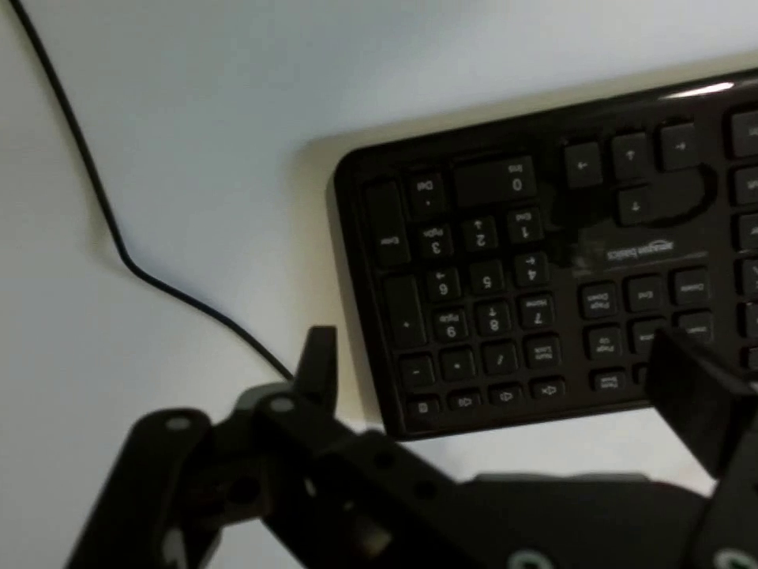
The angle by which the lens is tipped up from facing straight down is 18 deg.
